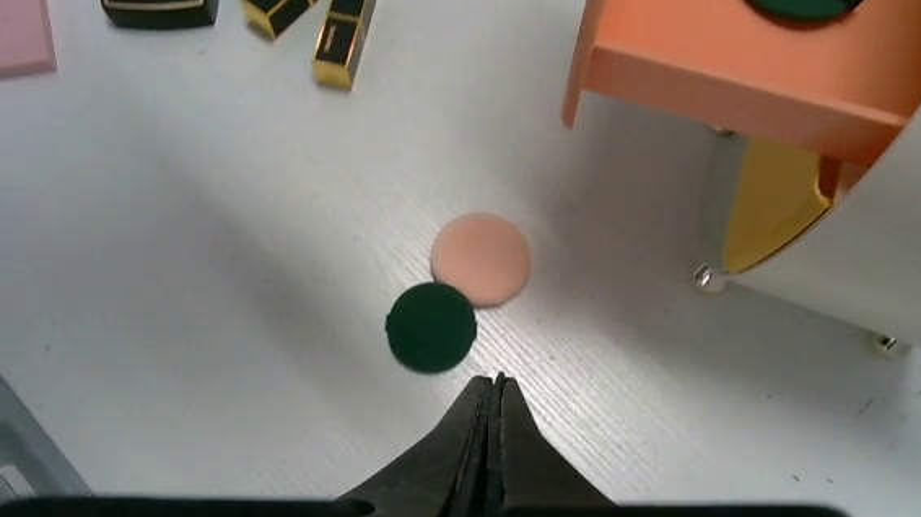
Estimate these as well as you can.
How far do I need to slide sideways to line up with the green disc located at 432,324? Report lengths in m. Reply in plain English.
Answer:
Relative to the jaws, the side-to-side position of the green disc located at 432,324 is 0.05 m to the left.
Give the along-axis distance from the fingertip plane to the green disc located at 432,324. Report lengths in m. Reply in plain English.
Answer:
The approach depth from the fingertips to the green disc located at 432,324 is about 0.15 m.
